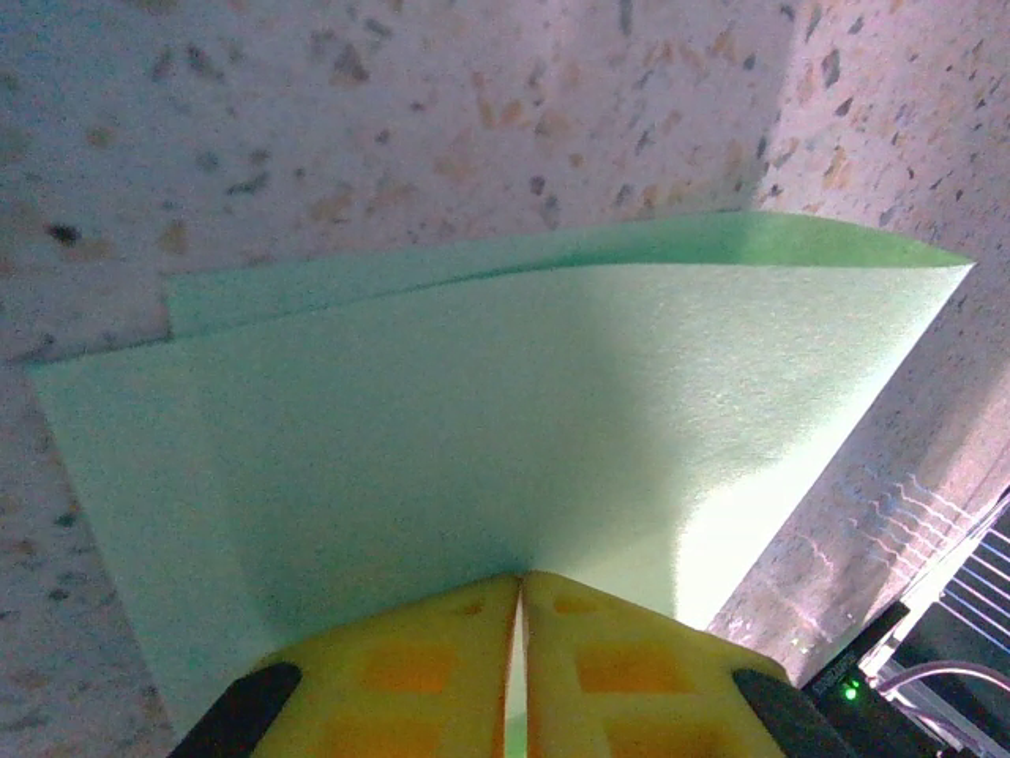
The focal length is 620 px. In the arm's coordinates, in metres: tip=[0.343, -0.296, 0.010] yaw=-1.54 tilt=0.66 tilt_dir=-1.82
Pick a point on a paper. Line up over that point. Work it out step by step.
Paper: pixel (616, 427)
Where the gripper would land: (510, 600)
Offset right in the image ~ 0.014 m
Offset up in the image ~ 0.031 m
Image right, in the arm's axes = (cos(yaw), sin(yaw)) = (cos(-1.54), sin(-1.54)) = (0.031, -1.000)
Image up, in the arm's axes = (-sin(yaw), cos(yaw)) = (1.000, 0.031)
Move = offset right * image right + offset up * image up = 0.014 * (0.031, -1.000) + 0.031 * (1.000, 0.031) = (0.031, -0.013) m
Target = tip + move = (0.343, -0.296) + (0.031, -0.013) = (0.374, -0.309) m
Length of the move = sqrt(0.031**2 + (-0.013)**2) = 0.034 m
Lined up to begin with (within 0.02 m)? 0.034 >= 0.02, so no
